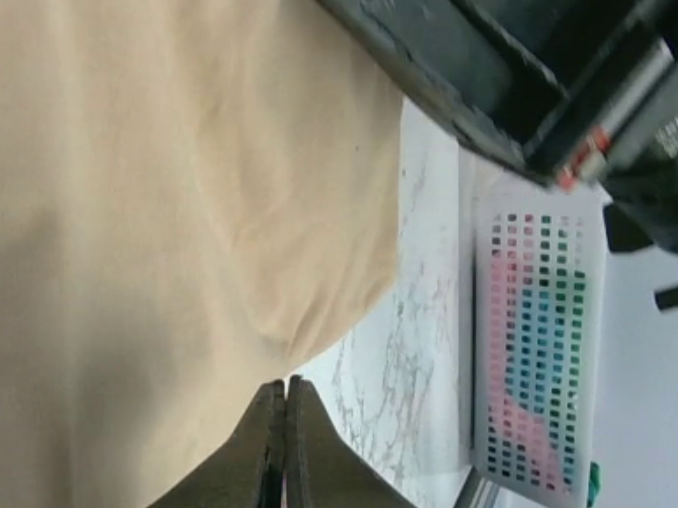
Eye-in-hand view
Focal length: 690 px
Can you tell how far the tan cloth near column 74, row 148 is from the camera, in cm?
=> It's roughly 12 cm from the lens.
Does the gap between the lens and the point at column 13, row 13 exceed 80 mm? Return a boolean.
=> True
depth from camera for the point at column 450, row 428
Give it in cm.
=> That's 58 cm.
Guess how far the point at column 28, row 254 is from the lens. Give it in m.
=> Depth: 0.12 m.
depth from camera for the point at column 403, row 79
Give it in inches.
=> That's 9 in.
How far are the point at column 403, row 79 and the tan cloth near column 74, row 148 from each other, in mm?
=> Looks like 119 mm.
